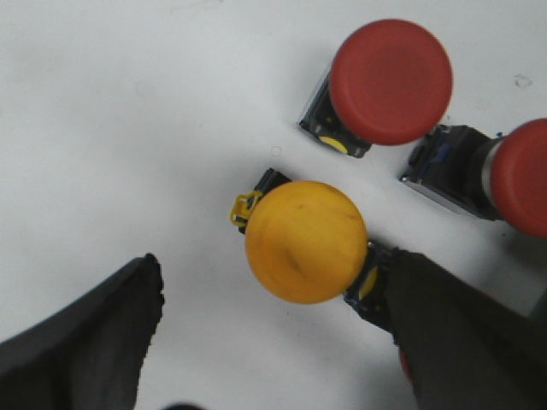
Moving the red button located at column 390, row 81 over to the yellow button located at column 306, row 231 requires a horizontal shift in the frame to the left.
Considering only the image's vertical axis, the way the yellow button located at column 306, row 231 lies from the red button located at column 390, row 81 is down.
